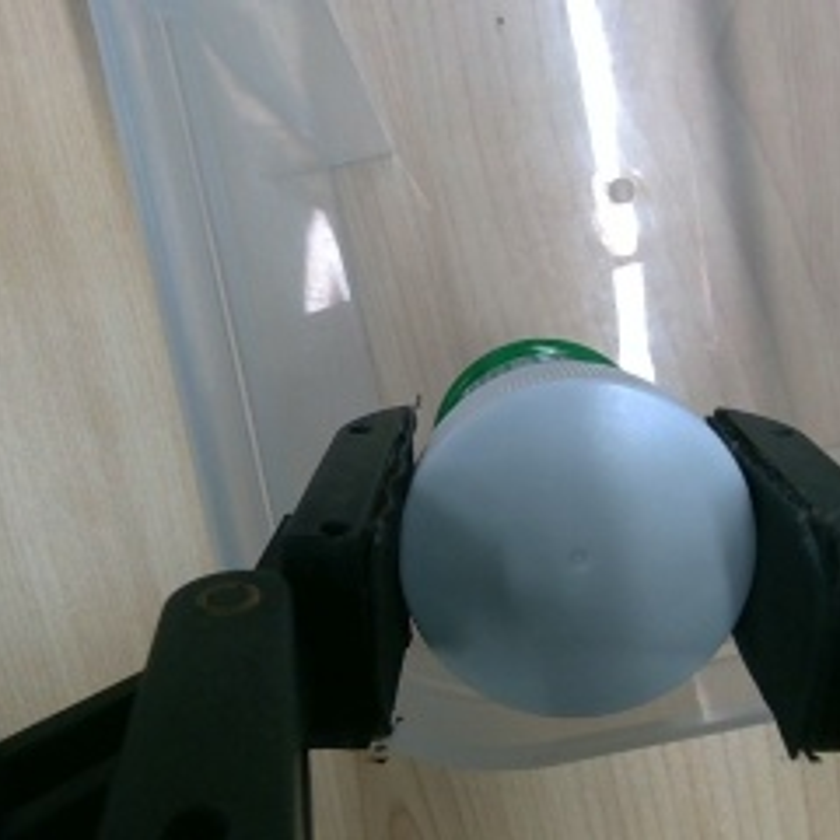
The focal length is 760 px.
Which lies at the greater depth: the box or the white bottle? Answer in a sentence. The farther one is the box.
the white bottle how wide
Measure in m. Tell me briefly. About 0.040 meters, judging by the image.
